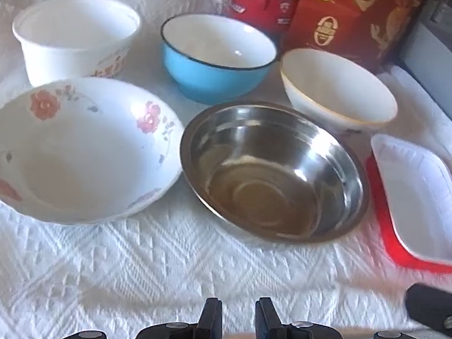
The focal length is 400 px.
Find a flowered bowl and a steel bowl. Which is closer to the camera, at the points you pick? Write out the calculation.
Flowered bowl: pixel (79, 151), depth ≈ 36.0 cm
Steel bowl: pixel (274, 171), depth ≈ 40.6 cm
Depths: 36.0 < 40.6
Closer: flowered bowl
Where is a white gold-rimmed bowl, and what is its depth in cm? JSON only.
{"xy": [338, 88], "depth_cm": 49.2}
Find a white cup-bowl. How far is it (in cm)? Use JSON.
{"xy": [74, 39], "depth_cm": 44.6}
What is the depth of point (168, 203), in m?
0.351
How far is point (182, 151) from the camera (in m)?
0.323
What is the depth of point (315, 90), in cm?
48.5
